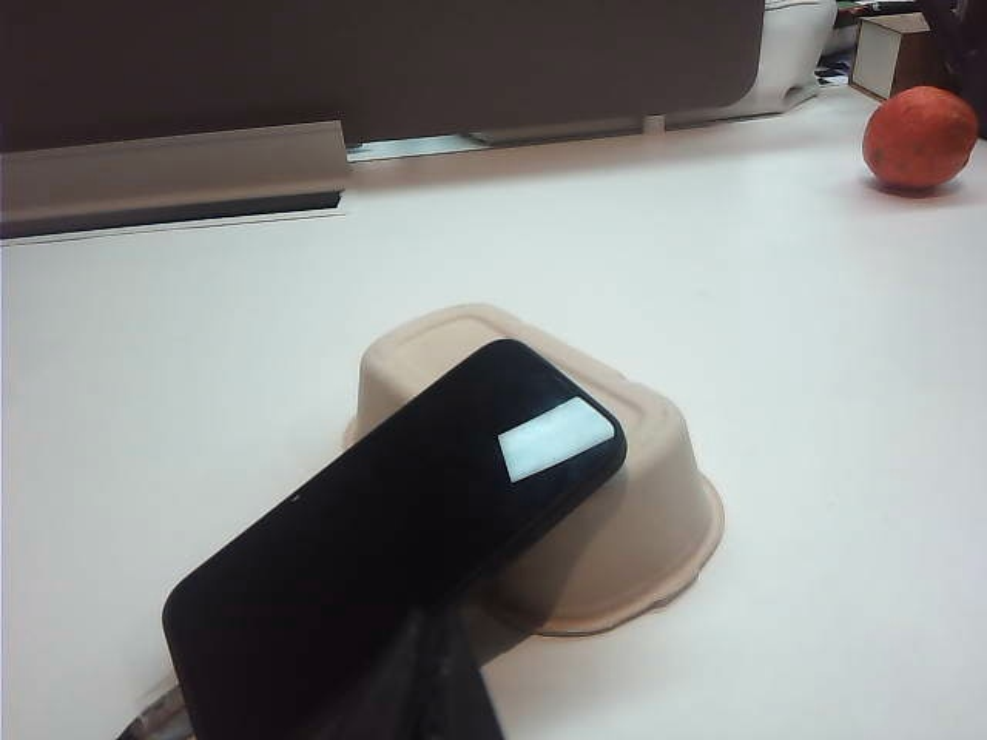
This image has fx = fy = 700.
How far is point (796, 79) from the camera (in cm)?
81.7
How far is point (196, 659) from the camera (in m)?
0.226
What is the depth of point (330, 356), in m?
0.429
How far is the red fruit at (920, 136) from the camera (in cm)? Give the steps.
Actual size: about 7.7 cm
Endpoints: (920, 87), (920, 187)
Apparent size = 187 - 87 = 100 px
Distance = focal length * actual size / apparent size = 700 * 7.7 / 100 = 53.9 cm
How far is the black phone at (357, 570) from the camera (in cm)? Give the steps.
Actual size: about 16.2 cm
Endpoints: (186, 706), (583, 392)
Apparent size = sqrt((583 - 186)^2 + (706 - 392)^2) = 506 px
Distance = focal length * actual size / apparent size = 700 * 16.2 / 506 = 22.4 cm
